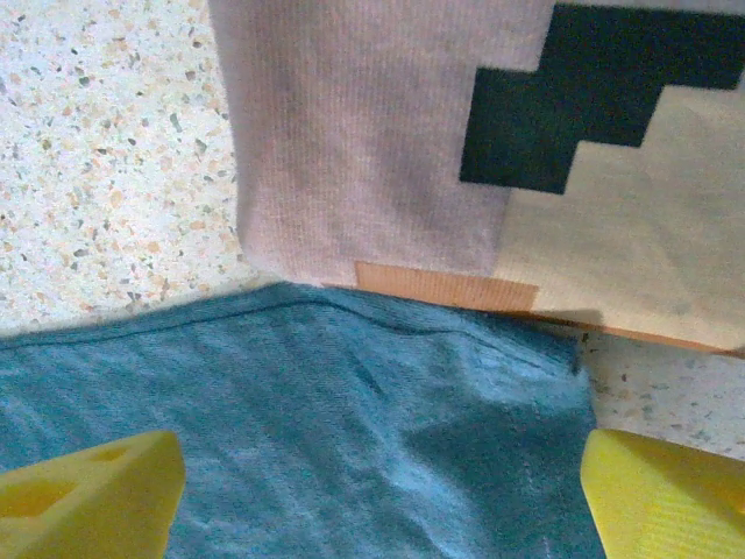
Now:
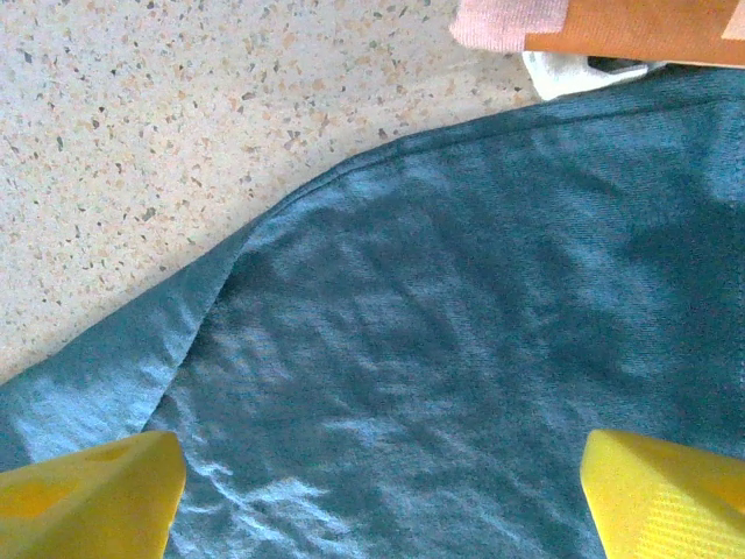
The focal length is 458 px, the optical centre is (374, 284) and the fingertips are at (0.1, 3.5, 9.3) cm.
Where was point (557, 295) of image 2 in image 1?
[368, 463]
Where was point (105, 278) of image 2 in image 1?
out of view
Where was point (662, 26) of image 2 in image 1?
[465, 295]
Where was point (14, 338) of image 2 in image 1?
out of view
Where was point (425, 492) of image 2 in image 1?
out of view
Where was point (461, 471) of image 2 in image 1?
out of view
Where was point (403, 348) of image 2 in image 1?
[230, 509]
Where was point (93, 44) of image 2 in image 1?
out of view
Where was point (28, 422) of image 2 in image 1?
out of view
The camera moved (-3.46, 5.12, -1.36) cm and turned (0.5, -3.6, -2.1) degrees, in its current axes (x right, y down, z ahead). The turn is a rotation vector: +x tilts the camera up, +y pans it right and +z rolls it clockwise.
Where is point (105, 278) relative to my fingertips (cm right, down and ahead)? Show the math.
In image 1: out of view, so can't triangulate
Depth by eye: about 18.8 cm
Right of the camera: about -11.2 cm
Down from the camera: about -0.2 cm
Offset = (right, down, depth) - fingertips = (-11.2, -0.2, 18.8) - (0.1, 3.5, 9.3) = (-11.3, -3.7, 9.5) cm
If I closed now, would that point be between the fingertips? no
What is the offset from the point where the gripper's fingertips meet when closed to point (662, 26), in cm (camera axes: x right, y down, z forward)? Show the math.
In image 1: (465, 295)
Lens distortion: small
Without the rotation = (465, 295) rotated by (-0.5, 3.6, 2.1) degrees = (495, 303)
Shift in y = 303 - 26 = 277 px
Pixels from centre = 303 - 284 = 19 px
Depth = (focal length * move down - pixels from centre * move ahead) / shift = (458 * 5.12 - 19 * (-1.36)) / 277 = (2344.96 - (-25.84)) / 277 = 2370.8 / 277 = 8.6 cm
Right of the camera = (x - centre x) * depth / focal length = (662 - 374) * 8.6 / 458 = 5.4 cm
Down from the camera = (y - centre y) * depth / focal length = (26 - 284) * 8.6 / 458 = -4.8 cm
Offset = (right, down, depth) - fingertips = (5.4, -4.8, 8.6) - (0.1, 3.5, 9.3) = (5.3, -8.3, -0.7) cm
If I closed now, would that point be between the fingertips? no
